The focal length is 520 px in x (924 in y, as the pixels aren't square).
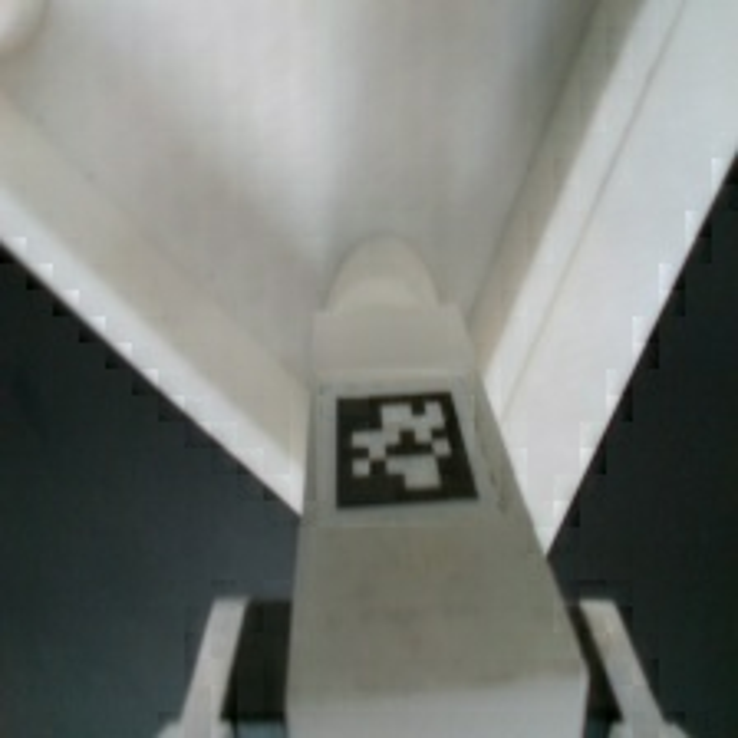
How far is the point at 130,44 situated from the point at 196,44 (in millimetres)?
17

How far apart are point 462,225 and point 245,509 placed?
81 millimetres

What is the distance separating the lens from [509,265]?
12.8 cm

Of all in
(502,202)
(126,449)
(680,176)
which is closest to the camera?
(680,176)

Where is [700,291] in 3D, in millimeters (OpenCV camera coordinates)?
(89, -11, 142)

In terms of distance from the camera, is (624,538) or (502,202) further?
(624,538)

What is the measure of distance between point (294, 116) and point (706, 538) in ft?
0.46

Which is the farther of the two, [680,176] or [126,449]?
[126,449]

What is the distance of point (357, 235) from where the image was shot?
0.14 m

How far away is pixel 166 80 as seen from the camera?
5.29 inches

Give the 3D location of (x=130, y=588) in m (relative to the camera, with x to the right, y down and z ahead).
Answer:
(-0.078, 0.041, 0.168)

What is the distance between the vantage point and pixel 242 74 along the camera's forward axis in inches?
5.26

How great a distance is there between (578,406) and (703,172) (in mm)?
37

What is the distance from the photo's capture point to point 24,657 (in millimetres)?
175

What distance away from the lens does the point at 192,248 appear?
143 mm

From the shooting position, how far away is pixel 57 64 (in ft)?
0.44

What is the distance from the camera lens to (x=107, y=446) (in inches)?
6.23

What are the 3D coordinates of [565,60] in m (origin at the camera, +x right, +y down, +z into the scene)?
(0.048, -0.042, 0.130)

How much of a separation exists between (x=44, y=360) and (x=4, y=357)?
1.2 centimetres

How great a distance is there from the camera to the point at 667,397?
149 millimetres

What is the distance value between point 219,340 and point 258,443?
0.89 inches

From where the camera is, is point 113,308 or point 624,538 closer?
point 113,308

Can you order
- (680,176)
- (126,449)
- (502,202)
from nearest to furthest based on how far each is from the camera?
(680,176), (502,202), (126,449)
